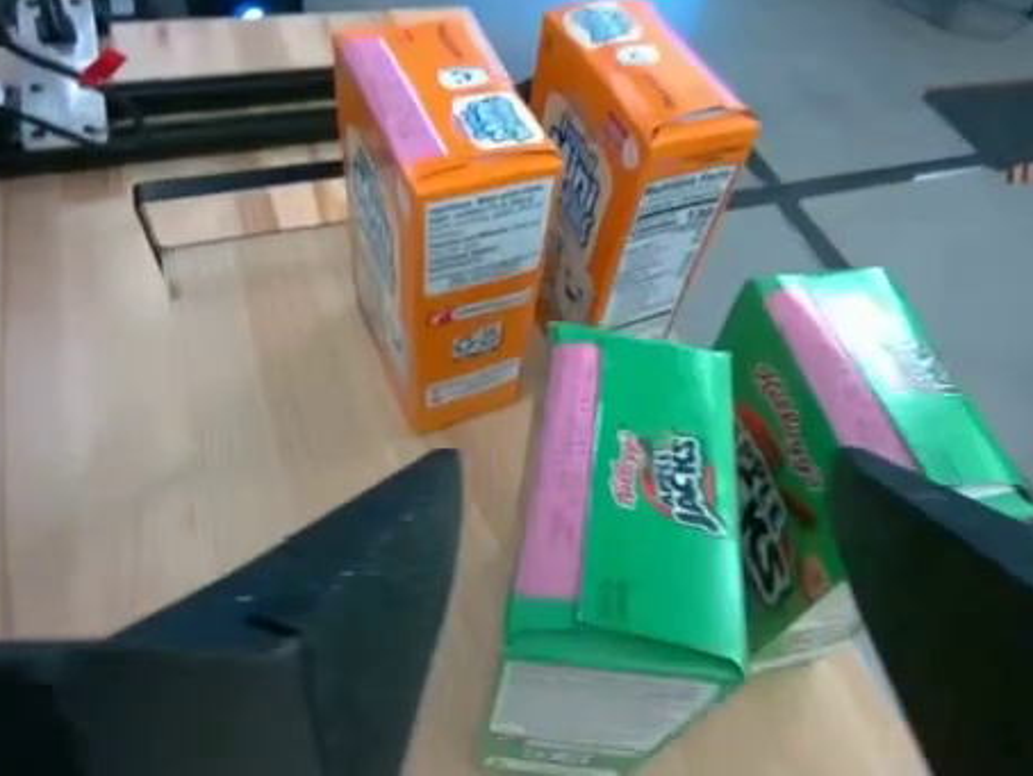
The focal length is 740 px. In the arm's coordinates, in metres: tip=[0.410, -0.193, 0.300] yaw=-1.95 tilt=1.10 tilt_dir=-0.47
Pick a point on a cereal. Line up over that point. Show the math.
Cereal: pixel (633, 535)
Spot straight below the gripper: (630, 570)
Gap right in the picture ≈ 0.001 m
Gap up in the picture ≈ 0.007 m
Picture right, in the arm's axes = (cos(yaw), sin(yaw)) = (cos(-1.95), sin(-1.95)) = (-0.370, -0.929)
Picture up, in the arm's axes = (-sin(yaw), cos(yaw)) = (0.929, -0.370)
Move = gap right · picture right + gap up · picture up = 0.001 · (-0.370, -0.929) + 0.007 · (0.929, -0.370) = (0.006, -0.004) m
Target = tip + move = (0.410, -0.193) + (0.006, -0.004) = (0.416, -0.197) m
Distance to move = √(0.006² + (-0.004)²) = 0.007 m
Lined up before the move (within 0.02 m)? 0.007 < 0.02, so yes
